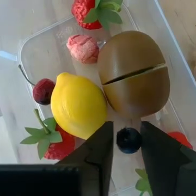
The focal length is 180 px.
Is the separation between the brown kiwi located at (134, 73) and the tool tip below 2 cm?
no
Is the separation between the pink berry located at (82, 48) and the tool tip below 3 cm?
no
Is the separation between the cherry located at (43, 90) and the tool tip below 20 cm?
yes
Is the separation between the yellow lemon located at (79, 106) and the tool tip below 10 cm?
yes
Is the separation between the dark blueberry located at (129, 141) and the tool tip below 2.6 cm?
yes
